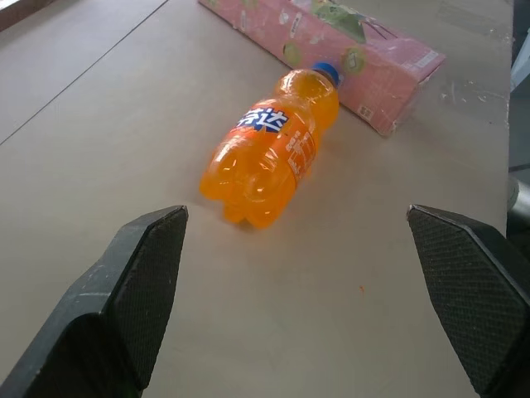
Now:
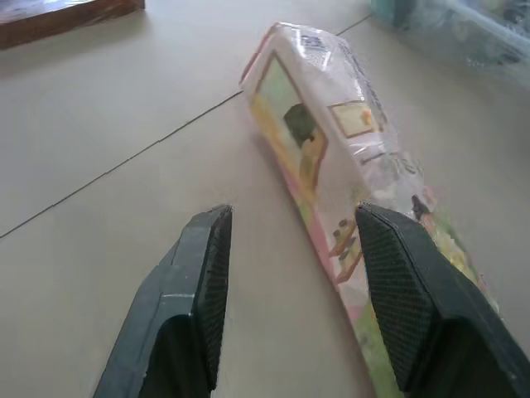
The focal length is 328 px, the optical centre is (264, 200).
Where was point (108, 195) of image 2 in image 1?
[85, 71]
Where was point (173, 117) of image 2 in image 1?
[107, 30]
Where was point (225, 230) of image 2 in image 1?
on the gripper
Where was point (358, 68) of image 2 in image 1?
out of view
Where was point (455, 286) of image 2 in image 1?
on the gripper
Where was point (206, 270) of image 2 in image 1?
on the gripper
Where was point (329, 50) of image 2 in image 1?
out of view
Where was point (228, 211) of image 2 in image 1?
on the gripper
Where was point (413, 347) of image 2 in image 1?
on the gripper
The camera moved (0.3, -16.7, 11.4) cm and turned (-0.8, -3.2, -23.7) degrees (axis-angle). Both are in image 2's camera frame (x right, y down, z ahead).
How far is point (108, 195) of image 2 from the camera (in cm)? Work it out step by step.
Same point in image 1: (85, 71)
Lens distortion: small
With the camera's turn undone = (85, 71) rotated by (0.8, 3.2, 23.7) degrees = (172, 12)
Parallax in y = 12 - 195 = -183 px
Pixels from centre = 12 - 200 = -188 px
Depth = (focal length * move down - pixels from centre * move ahead) / parallax = (328 * (-16.7) - (-188) * 11.4) / (-183) = (-5477.6 - (-2143.2)) / (-183) = -3334.4 / (-183) = 18.2 cm
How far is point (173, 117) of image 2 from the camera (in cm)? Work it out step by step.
Same point in image 1: (107, 30)
Lens distortion: small
With the camera's turn undone = (107, 30) rotated by (0.8, 3.2, 23.7) degrees = (208, -17)
Parallax in y = -17 - 117 = -134 px
Pixels from centre = -17 - 200 = -217 px
Depth = (focal length * move down - pixels from centre * move ahead) / parallax = (328 * (-16.7) - (-217) * 11.4) / (-134) = (-5477.6 - (-2473.8)) / (-134) = -3003.8 / (-134) = 22.4 cm
